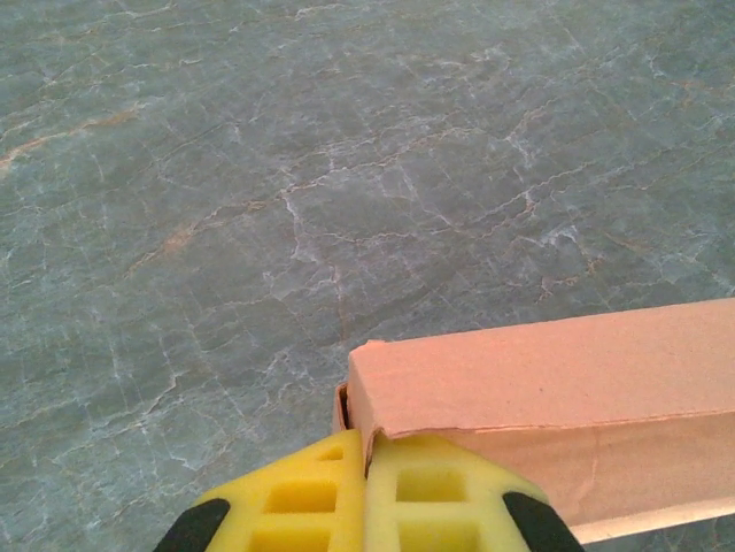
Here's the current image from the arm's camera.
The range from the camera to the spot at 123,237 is 9.2 in.
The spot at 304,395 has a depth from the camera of 7.9 in.
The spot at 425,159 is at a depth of 10.7 in.
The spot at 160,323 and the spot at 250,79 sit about 6.8 in from each other.
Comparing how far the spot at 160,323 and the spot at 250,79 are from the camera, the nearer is the spot at 160,323.
